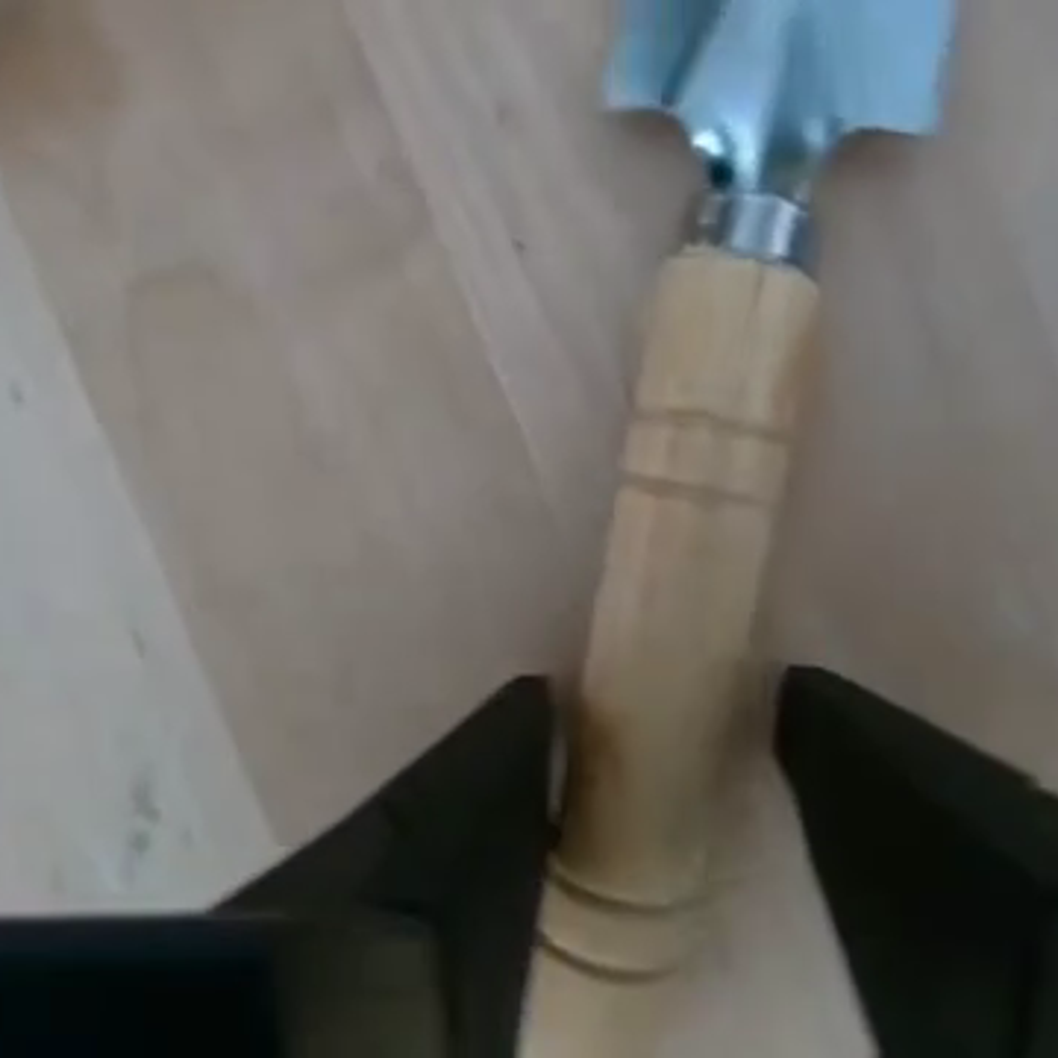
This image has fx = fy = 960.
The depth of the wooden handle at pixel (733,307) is 81 millimeters.
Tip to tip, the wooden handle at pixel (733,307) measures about 66 millimeters.
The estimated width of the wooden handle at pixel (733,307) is 14 millimeters.
